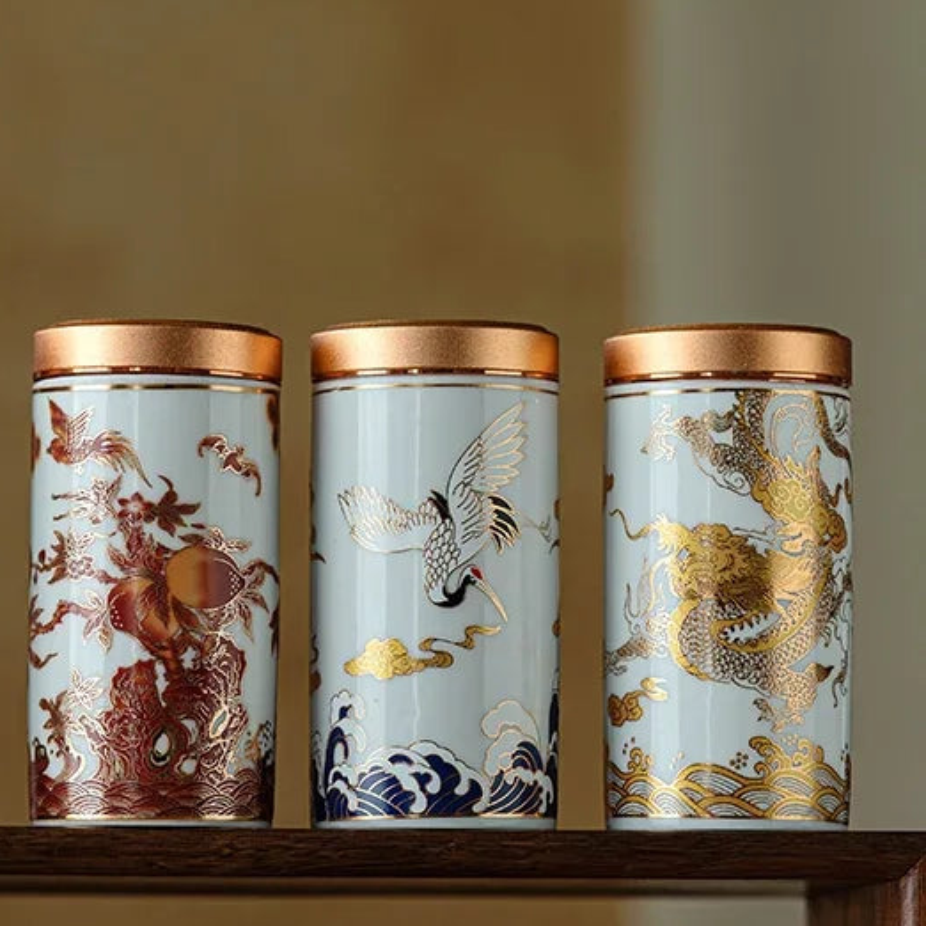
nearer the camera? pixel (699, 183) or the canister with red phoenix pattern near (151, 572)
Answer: canister with red phoenix pattern near (151, 572)
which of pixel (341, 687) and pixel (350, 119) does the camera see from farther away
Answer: pixel (350, 119)
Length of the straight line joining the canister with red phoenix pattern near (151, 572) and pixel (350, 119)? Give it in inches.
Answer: 14.6
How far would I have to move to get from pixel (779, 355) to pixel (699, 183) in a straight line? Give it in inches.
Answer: 14.1
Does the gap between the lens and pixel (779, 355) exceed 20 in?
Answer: Yes
